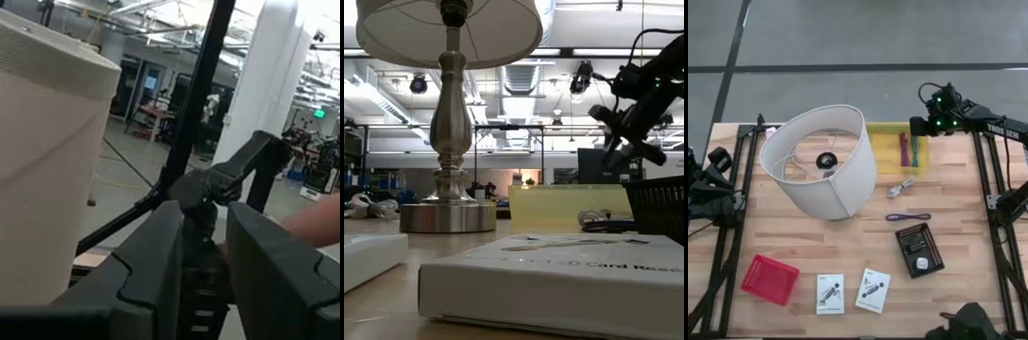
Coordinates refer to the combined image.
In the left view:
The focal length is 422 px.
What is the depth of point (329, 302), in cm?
5.9
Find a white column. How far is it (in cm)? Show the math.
Position in the image: (275, 78)
Edge pixels: (240, 74), (294, 91)
Apparent span = √((294 − 240)² + (91 − 74)²) = 57 px
True span ≈ 48.1 cm
Depth = focal length × true span ÷ apparent span = 422 × 48.1 ÷ 57 = 356.1 cm
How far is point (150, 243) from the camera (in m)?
0.080
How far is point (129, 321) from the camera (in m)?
0.036
